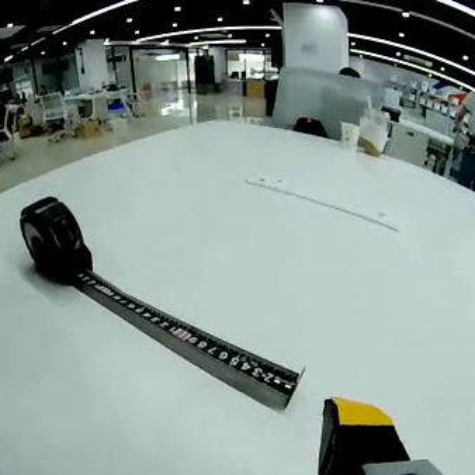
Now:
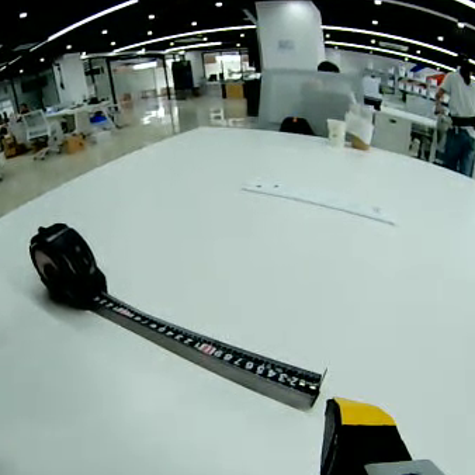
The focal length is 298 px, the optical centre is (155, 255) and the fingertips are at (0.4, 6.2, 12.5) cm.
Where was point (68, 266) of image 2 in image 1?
[53, 239]
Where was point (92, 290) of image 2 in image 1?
[76, 266]
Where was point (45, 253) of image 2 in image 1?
[33, 225]
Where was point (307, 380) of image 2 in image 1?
[283, 378]
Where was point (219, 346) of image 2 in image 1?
[195, 332]
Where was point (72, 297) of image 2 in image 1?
[56, 271]
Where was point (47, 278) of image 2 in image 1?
[34, 251]
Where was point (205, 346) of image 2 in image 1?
[181, 331]
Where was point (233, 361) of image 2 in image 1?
[207, 350]
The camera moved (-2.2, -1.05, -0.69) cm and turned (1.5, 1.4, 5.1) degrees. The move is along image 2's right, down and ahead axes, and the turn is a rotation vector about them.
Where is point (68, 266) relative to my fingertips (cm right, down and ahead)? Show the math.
In image 1: (53, 239)
Lens distortion: small
With the camera's turn undone = (53, 239) rotated by (-1.5, -1.4, -5.1) degrees = (44, 256)
Disparity in x = 44 - 68 = -24 px
Pixels from centre = 44 - 155 = -111 px
Depth = (focal length * move right - pixels from centre * move ahead) / disparity = (298 * (-2.2) - (-111) * (-0.69)) / (-24) = (-655.6 - 76.59) / (-24) = -732.19 / (-24) = 30.5 cm
Right of the camera: about -9.2 cm
Down from the camera: about 1.1 cm
From the fingertips = (right, down, depth) - fingertips = (-9.2, 1.1, 30.5) - (0.4, 6.2, 12.5) = (-9.6, -5.1, 18.0) cm
Is that point where the fingertips would close? no
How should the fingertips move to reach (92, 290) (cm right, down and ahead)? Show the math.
In image 1: (76, 266)
Lens distortion: small
With the camera's turn undone = (76, 266) rotated by (-1.5, -1.4, -5.1) degrees = (70, 281)
Disparity in x = 70 - 92 = -22 px
Pixels from centre = 70 - 155 = -85 px
Depth = (focal length * move right - pixels from centre * move ahead) / disparity = (298 * (-2.2) - (-85) * (-0.69)) / (-22) = (-655.6 - 58.65) / (-22) = -714.25 / (-22) = 32.5 cm
Right of the camera = (x - centre x) * depth / focal length = (92 - 155) * 32.5 / 298 = -6.9 cm
Down from the camera = (y - centre y) * depth / focal length = (290 - 255) * 32.5 / 298 = 3.8 cm
From the fingertips = (right, down, depth) - fingertips = (-6.9, 3.8, 32.5) - (0.4, 6.2, 12.5) = (-7.3, -2.4, 20.0) cm
Is that point where the fingertips would close? no
